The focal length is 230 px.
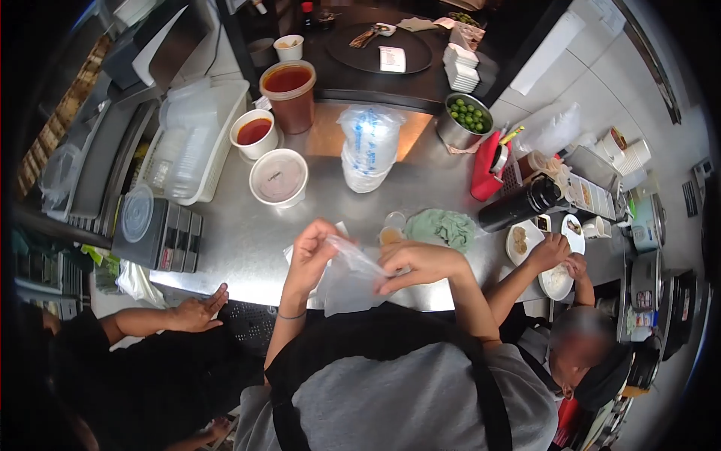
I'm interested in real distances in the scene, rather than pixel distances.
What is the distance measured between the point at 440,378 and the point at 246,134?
70.3cm

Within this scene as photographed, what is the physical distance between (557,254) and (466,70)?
62.3 centimetres

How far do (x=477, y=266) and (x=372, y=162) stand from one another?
41.3 centimetres

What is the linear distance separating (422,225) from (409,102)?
429mm

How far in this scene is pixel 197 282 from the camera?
0.49m

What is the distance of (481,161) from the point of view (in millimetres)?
611

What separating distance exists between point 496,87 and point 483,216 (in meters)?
0.41

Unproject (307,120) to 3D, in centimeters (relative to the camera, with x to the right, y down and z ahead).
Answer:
(-17.2, -30.9, 58.9)

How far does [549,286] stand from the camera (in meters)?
0.58

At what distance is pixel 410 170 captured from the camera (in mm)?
622

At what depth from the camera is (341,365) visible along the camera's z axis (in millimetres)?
211

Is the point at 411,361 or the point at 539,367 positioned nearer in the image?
the point at 411,361

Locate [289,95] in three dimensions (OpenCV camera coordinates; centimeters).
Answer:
(-17.1, -29.4, 42.3)

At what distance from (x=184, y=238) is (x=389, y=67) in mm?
792

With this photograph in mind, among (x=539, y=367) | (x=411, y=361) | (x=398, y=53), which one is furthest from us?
(x=398, y=53)

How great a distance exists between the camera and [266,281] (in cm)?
51.4

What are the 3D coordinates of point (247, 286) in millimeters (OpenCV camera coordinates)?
(-298, 140, 506)

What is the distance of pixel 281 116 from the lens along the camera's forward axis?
52.7cm

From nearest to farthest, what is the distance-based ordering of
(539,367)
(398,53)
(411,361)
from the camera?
(411,361) < (539,367) < (398,53)

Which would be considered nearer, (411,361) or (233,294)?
(411,361)

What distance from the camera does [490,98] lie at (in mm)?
566

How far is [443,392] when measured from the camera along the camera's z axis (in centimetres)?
17.4
